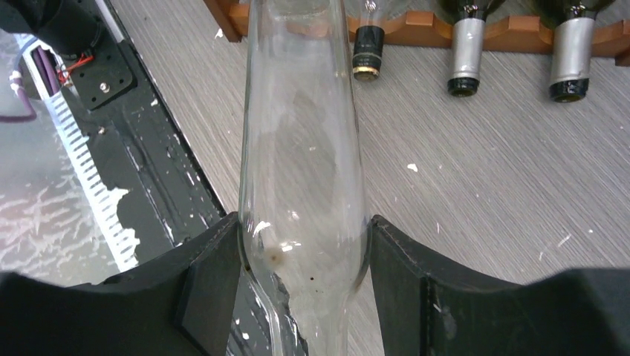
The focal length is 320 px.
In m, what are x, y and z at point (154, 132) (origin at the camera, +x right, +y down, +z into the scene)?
(-0.183, -0.058, 0.375)

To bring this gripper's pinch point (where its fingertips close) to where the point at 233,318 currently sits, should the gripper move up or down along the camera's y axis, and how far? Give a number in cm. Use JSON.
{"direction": "down", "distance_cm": 12.1}

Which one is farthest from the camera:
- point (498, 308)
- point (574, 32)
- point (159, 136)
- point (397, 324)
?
point (159, 136)

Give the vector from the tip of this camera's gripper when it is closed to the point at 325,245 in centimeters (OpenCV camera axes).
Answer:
(0.8, 0.7, -2.2)

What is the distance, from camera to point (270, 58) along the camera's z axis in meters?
0.15

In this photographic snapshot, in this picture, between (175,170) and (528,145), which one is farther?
(175,170)

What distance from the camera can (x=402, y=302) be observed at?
91mm

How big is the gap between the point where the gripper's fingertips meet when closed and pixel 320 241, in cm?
2.4

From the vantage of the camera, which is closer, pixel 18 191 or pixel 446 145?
pixel 446 145

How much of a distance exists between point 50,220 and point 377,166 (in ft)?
1.24

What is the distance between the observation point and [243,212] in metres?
0.13

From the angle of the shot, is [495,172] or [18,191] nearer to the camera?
[495,172]

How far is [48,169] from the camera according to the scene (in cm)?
38.2

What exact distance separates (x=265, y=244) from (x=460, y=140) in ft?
0.89

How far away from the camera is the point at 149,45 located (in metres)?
0.40

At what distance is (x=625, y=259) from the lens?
288mm

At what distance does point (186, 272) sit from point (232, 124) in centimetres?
30.2

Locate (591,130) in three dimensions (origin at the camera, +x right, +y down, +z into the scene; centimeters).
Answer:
(27.6, -5.0, 31.2)

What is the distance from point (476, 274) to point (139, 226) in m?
0.36

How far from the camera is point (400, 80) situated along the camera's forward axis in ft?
1.14

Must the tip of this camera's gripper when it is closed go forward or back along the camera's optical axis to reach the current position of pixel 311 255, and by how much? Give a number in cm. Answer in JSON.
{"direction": "back", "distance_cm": 2.4}

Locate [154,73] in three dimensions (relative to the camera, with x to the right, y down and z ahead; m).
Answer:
(-0.192, -0.133, 0.391)

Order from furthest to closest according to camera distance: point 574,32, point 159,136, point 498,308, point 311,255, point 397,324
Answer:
point 159,136
point 574,32
point 311,255
point 397,324
point 498,308

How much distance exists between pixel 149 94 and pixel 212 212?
0.553ft

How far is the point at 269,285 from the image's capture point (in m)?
0.12

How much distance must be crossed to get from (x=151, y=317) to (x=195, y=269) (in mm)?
24

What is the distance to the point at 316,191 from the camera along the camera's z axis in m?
0.13
